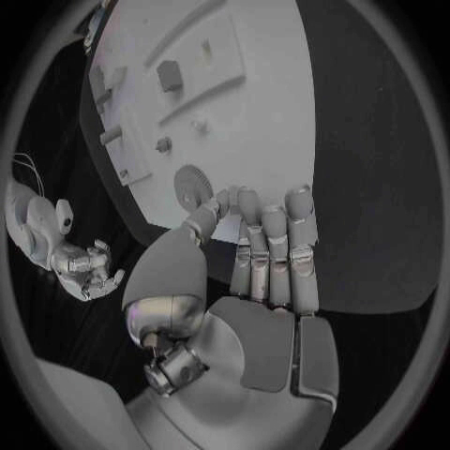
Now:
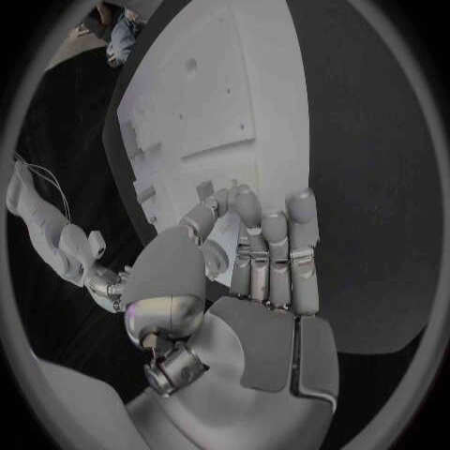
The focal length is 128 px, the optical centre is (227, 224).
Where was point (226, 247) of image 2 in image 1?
[206, 168]
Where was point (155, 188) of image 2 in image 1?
[123, 130]
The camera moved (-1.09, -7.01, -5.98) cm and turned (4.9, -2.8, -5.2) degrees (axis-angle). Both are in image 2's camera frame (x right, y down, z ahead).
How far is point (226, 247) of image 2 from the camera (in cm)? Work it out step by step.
Match in image 1: (206, 168)
Lens distortion: too large to triangulate
Depth: about 20.6 cm
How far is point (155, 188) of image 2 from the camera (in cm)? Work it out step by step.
Match in image 1: (123, 130)
Lens distortion: too large to triangulate
Depth: about 21.8 cm
